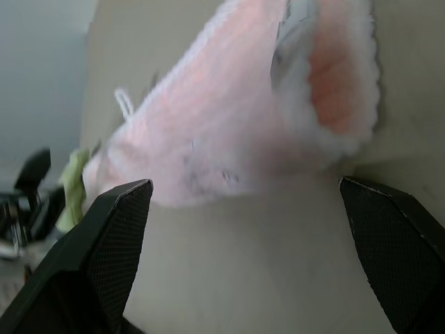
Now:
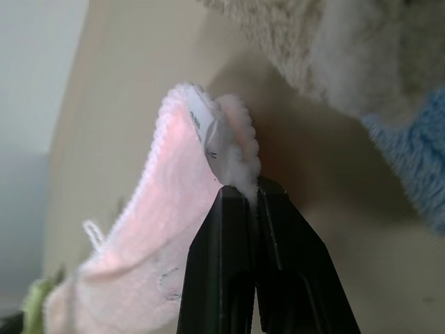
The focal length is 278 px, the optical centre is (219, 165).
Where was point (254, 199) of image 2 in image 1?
moved
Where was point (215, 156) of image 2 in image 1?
moved
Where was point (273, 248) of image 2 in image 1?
on the gripper
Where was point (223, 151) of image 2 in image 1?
moved
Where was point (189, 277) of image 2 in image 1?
on the gripper
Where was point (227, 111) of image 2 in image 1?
moved
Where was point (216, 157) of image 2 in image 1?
moved
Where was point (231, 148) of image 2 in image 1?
moved
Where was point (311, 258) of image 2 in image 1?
on the gripper
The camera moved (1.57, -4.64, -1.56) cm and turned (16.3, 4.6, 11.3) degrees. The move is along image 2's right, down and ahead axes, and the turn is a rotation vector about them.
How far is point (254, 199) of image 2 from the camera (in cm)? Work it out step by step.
In image 1: it moved, so can't triangulate
Depth by eye ≈ 8.0 cm
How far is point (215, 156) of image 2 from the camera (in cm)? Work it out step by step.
In image 1: it moved, so can't triangulate
Depth by eye ≈ 9.9 cm
